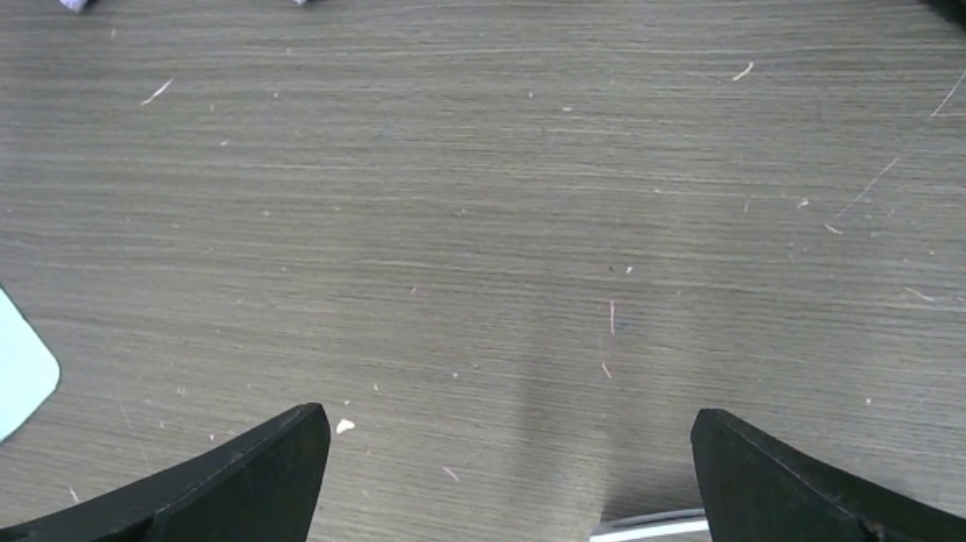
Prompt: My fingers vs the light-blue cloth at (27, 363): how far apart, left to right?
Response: Left: 30.1 cm

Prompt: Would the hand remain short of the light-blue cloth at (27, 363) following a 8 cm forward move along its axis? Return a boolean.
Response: True

